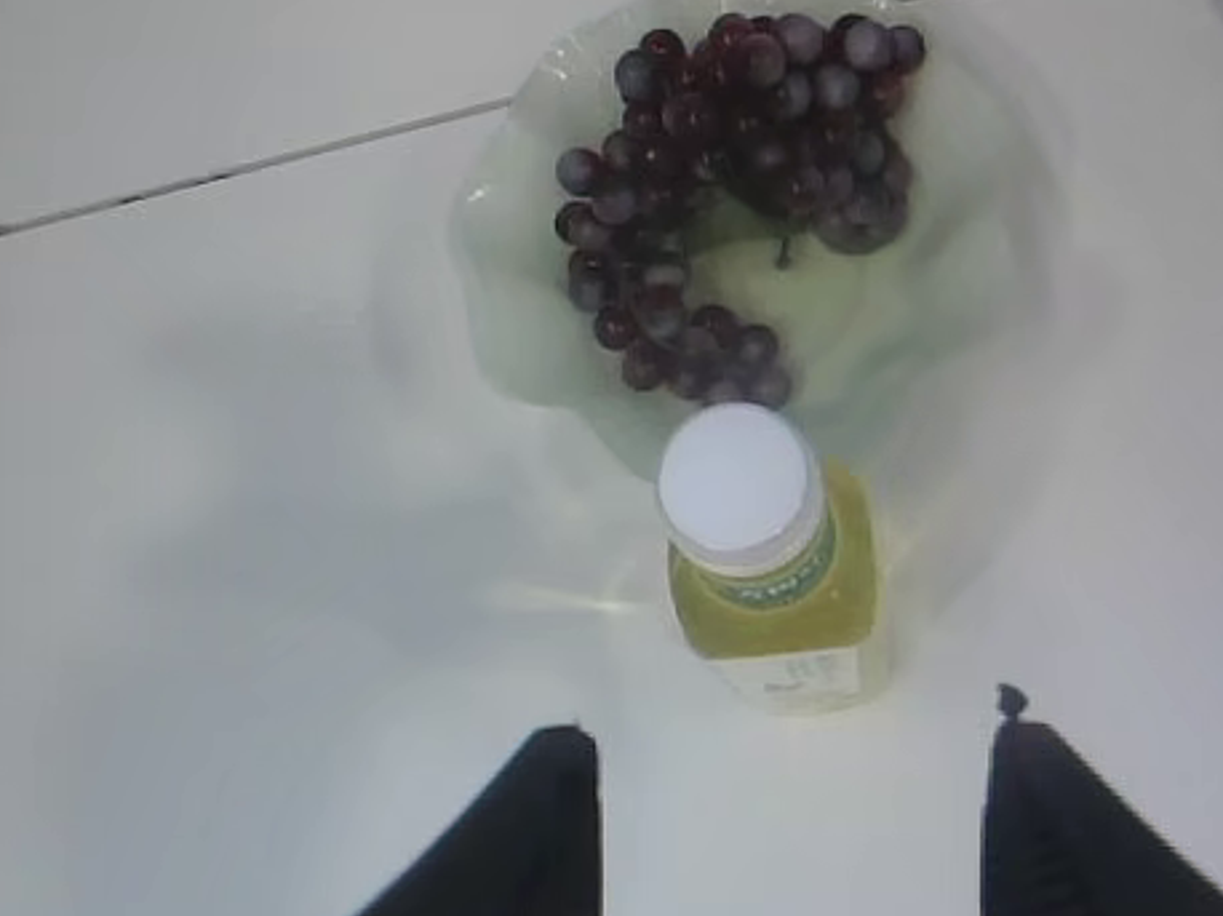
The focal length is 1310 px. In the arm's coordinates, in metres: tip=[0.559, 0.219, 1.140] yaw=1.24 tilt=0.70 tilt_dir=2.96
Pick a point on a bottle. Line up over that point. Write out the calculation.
Bottle: pixel (765, 570)
Spot straight below the gripper: (896, 895)
Error right in the picture ≈ -0.027 m
Error up in the picture ≈ 0.074 m
Picture right, in the arm's axes = (cos(yaw), sin(yaw)) = (cos(1.24), sin(1.24)) = (0.325, 0.946)
Picture up, in the arm's axes = (-sin(yaw), cos(yaw)) = (-0.946, 0.325)
Move = error right × picture right + error up × picture up = -0.027 × (0.325, 0.946) + 0.074 × (-0.946, 0.325) = (-0.079, -0.001) m
Target = tip + move = (0.559, 0.219) + (-0.079, -0.001) = (0.480, 0.218) m
Length of the move = √((-0.079)² + (-0.001)²) = 0.079 m
Lined up before moving (within 0.02 m)? 0.079 ≥ 0.02, so no
